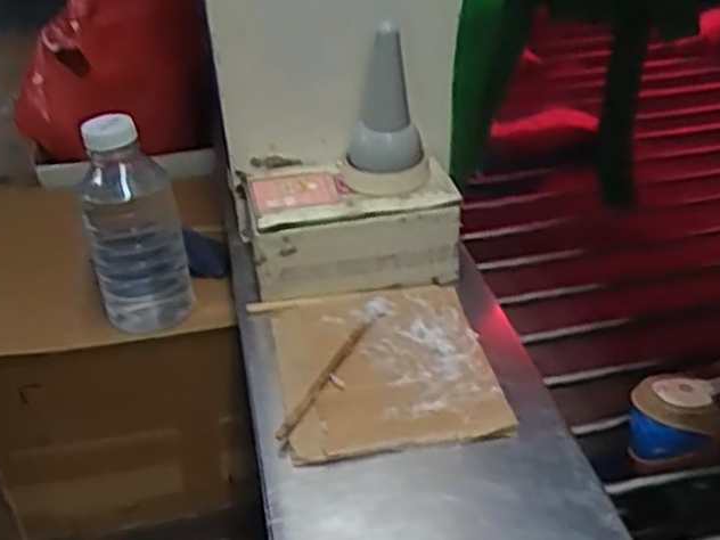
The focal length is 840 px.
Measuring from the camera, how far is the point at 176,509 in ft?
3.482

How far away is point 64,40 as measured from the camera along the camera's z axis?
1.087 metres

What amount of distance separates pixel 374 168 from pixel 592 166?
15.49 inches

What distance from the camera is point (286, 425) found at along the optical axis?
0.648 m

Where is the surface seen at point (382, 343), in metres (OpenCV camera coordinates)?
(0.019, 0.064, 0.728)

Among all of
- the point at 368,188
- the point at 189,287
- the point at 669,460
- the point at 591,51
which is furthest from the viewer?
the point at 591,51

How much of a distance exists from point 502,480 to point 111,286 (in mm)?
479

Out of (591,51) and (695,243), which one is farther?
(591,51)

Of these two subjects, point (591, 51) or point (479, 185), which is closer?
point (479, 185)

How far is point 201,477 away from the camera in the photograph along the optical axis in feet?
3.400

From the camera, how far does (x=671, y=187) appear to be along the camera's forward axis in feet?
3.416

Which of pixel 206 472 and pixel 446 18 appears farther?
pixel 206 472

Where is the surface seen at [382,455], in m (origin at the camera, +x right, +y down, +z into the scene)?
(0.017, 0.140, 0.632)

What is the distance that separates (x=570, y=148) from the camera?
105.5 cm

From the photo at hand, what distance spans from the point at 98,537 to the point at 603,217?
2.460 ft

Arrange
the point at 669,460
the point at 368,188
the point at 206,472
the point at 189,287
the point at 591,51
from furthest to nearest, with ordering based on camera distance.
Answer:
1. the point at 591,51
2. the point at 206,472
3. the point at 189,287
4. the point at 368,188
5. the point at 669,460

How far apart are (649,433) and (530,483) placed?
0.129m

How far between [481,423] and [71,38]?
2.465 feet

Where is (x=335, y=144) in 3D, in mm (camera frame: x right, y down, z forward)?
(-24, -126, 841)

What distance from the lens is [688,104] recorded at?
1240 mm

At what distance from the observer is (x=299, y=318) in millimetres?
770

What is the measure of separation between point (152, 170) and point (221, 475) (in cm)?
41.1

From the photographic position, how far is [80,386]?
92.5 centimetres
